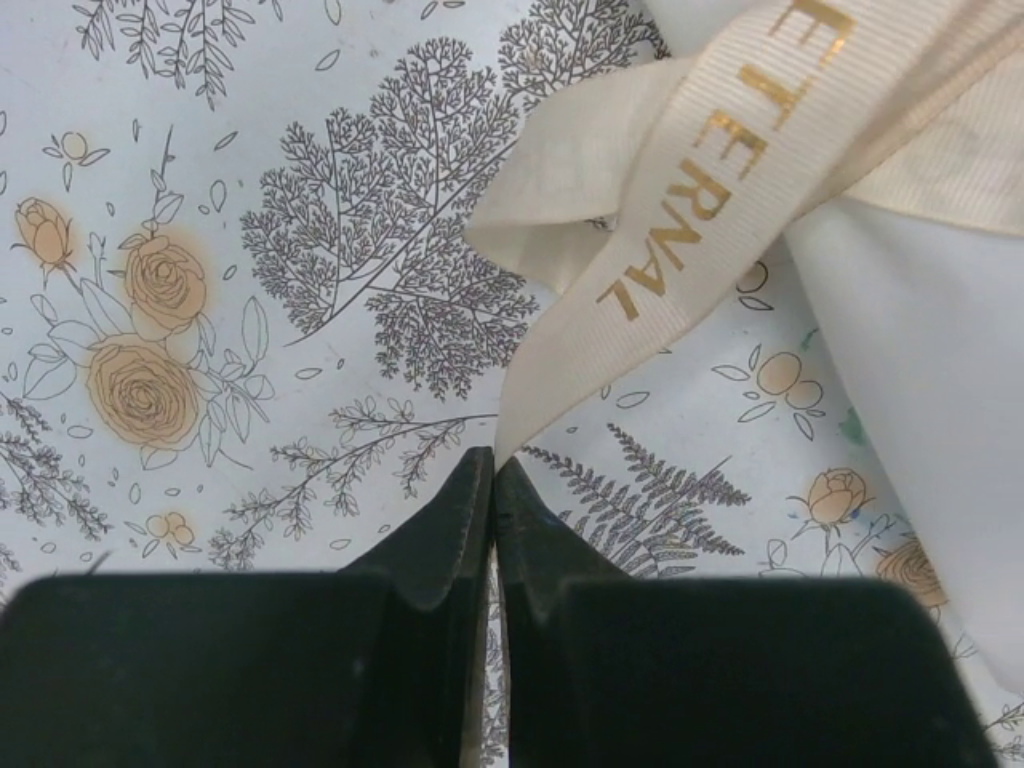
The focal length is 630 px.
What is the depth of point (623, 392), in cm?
18.3
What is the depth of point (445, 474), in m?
0.201
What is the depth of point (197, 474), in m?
0.213
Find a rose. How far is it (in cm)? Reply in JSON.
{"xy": [144, 392], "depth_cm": 20.4}
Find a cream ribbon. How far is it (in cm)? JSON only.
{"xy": [797, 111], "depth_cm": 8.8}
